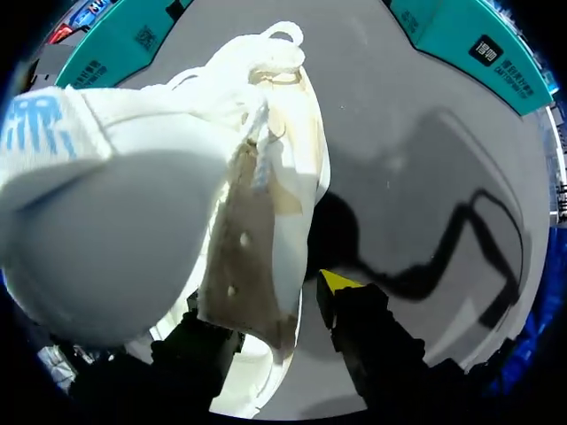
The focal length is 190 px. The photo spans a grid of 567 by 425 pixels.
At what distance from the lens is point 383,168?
0.147m

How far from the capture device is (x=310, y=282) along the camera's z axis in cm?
15.0

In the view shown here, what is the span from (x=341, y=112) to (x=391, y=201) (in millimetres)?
91

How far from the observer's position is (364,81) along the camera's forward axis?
0.150 m

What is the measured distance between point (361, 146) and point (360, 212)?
0.186ft

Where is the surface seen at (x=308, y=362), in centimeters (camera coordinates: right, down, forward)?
(2.3, 17.0, 14.7)

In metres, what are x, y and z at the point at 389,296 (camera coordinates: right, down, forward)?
(0.096, 0.087, 0.142)

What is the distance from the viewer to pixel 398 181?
145 millimetres

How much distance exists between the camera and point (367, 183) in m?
0.148

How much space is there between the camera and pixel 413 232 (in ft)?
0.466

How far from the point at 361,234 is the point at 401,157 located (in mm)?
80

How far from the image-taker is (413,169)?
0.471 feet

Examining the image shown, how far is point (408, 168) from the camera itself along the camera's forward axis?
144 mm

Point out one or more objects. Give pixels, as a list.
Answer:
- white shoe (133, 221)

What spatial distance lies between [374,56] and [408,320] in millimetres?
294
